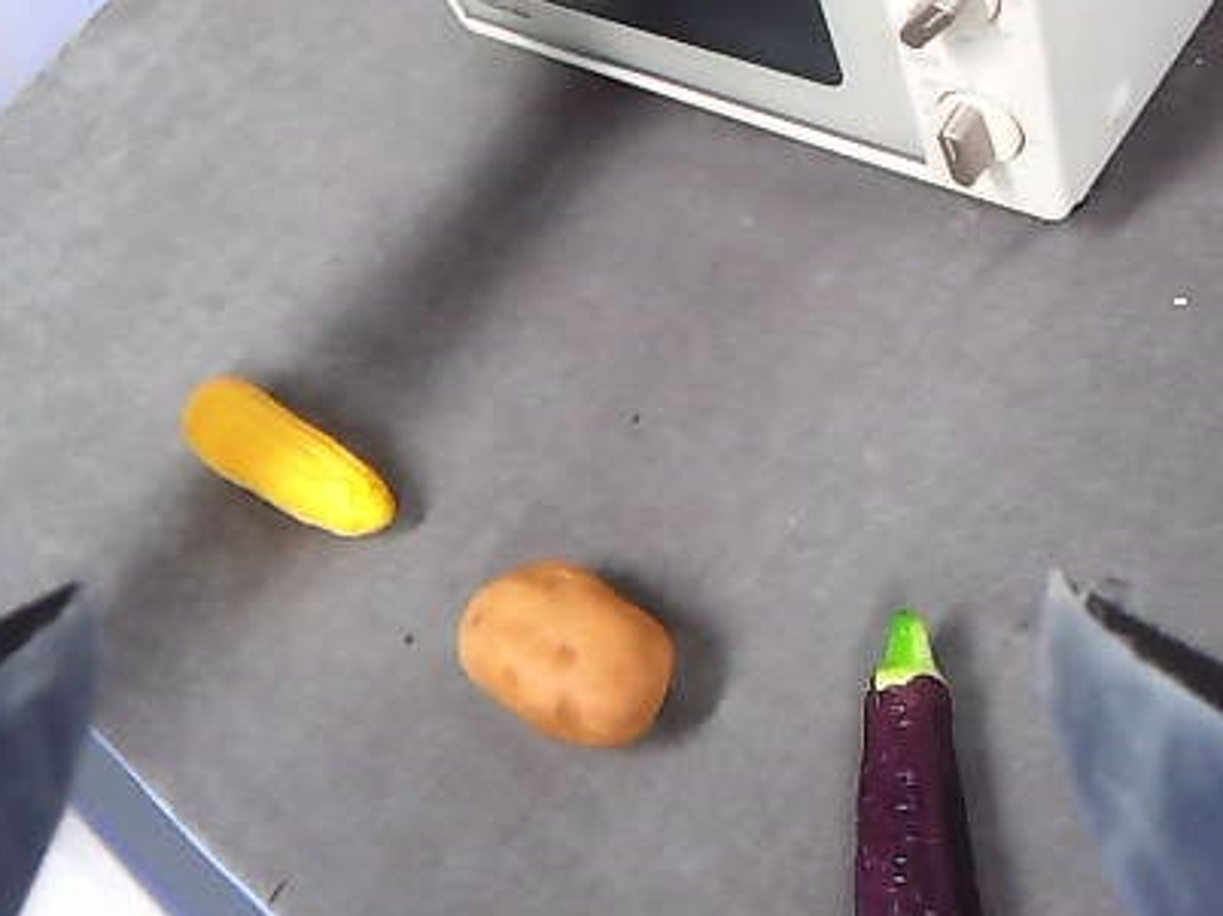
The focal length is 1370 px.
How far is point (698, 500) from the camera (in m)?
0.589
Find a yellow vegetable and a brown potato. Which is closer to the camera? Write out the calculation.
Yellow vegetable: at (238, 427), depth ≈ 65.8 cm
Brown potato: at (555, 646), depth ≈ 51.7 cm
Depths: 51.7 < 65.8
Answer: brown potato
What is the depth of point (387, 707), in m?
0.589
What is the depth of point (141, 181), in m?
0.838
